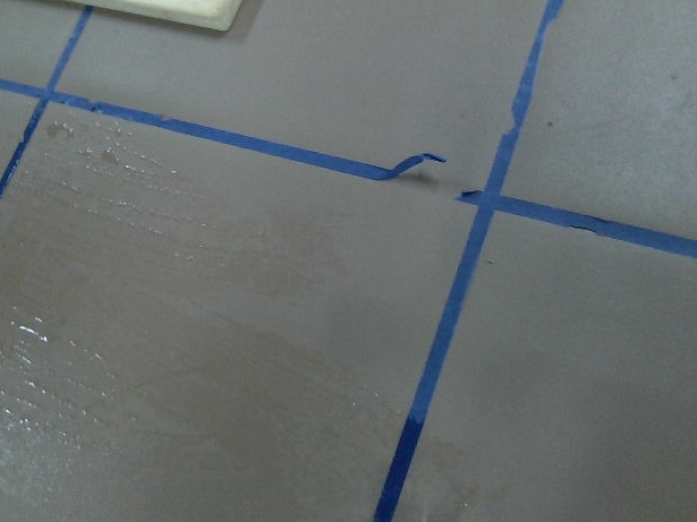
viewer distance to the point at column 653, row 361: 27.6 cm
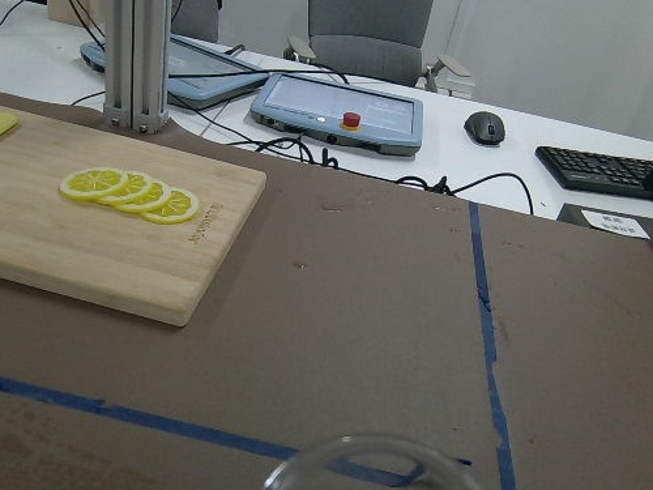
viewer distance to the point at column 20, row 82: 98.9 cm
